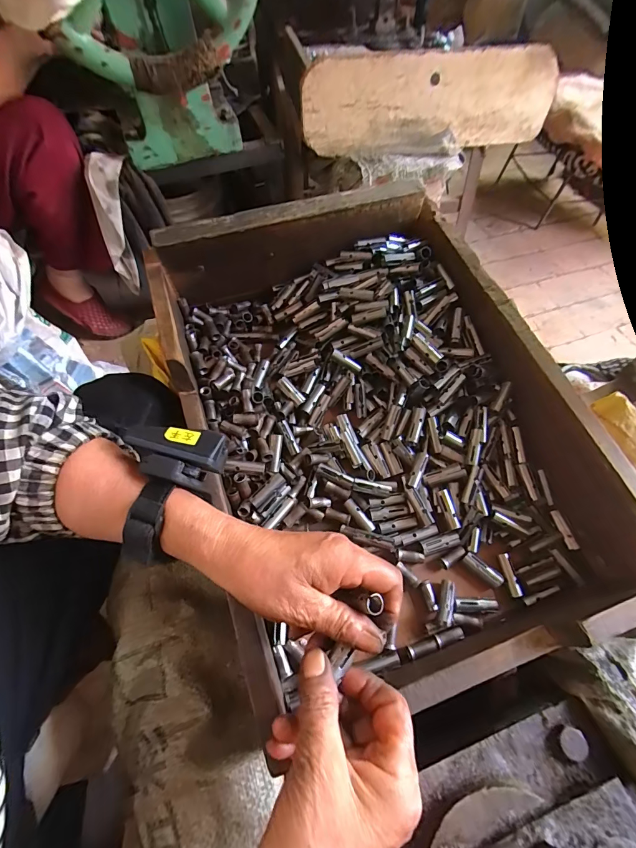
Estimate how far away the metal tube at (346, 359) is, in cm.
39.1
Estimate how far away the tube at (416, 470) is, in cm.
35.9
